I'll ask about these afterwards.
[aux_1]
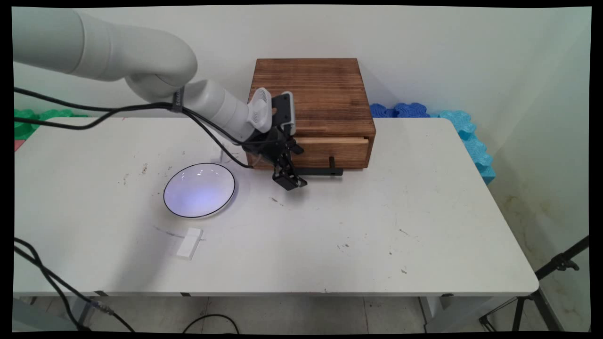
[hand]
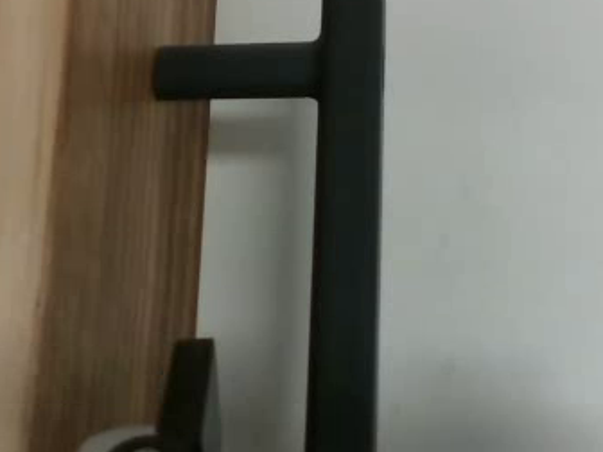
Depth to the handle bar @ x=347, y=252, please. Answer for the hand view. approx. 23.5 centimetres
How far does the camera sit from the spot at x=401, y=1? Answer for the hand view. approx. 30.5 centimetres
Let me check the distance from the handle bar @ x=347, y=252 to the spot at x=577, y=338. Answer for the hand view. approx. 7.2 centimetres
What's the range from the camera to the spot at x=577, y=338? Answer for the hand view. approx. 27.1 centimetres
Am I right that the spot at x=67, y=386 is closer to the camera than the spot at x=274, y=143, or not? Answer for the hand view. yes
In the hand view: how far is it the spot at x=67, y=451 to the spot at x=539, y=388 approx. 12.4 centimetres
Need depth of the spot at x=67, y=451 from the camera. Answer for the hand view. approx. 19.9 centimetres
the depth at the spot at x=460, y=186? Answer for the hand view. approx. 28.7 centimetres
